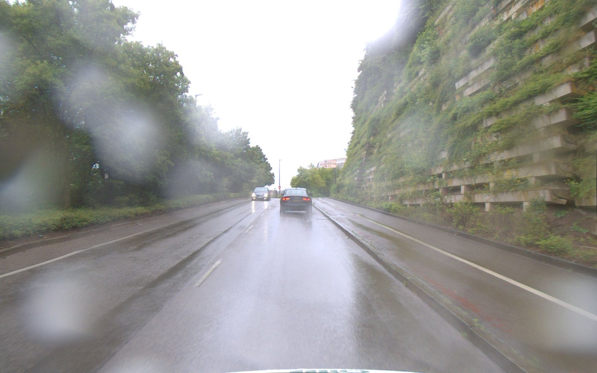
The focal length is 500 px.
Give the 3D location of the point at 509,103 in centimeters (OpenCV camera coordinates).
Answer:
(586, -215, 1425)

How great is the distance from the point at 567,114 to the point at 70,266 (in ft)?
36.1

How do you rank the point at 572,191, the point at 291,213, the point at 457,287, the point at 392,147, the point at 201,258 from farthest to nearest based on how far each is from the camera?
the point at 392,147 > the point at 291,213 > the point at 572,191 > the point at 201,258 > the point at 457,287

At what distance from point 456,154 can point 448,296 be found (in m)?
12.5

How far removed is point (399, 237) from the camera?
13.6 metres

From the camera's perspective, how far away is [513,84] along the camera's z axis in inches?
615

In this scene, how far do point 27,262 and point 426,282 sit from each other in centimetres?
737

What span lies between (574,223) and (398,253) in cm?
408

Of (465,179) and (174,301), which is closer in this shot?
(174,301)

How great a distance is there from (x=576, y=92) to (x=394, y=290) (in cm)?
729

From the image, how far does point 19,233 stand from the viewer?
11.3 m

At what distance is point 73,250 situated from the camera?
36.4ft

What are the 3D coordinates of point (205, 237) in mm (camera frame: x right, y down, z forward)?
(-2775, 1470, 14205)

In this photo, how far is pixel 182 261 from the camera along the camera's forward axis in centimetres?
997

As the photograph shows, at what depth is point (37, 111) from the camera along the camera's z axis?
18161 mm

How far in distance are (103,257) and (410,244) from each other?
6.85 m

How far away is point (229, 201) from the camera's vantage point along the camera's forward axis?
46.0 meters

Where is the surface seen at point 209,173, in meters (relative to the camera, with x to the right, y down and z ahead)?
(-7.56, -0.73, 40.31)

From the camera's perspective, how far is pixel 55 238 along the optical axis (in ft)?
39.6

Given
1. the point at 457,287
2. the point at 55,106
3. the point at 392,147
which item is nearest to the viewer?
the point at 457,287

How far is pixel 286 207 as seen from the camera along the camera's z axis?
86.7 ft

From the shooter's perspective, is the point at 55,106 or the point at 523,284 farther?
the point at 55,106

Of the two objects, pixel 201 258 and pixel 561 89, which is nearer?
pixel 201 258
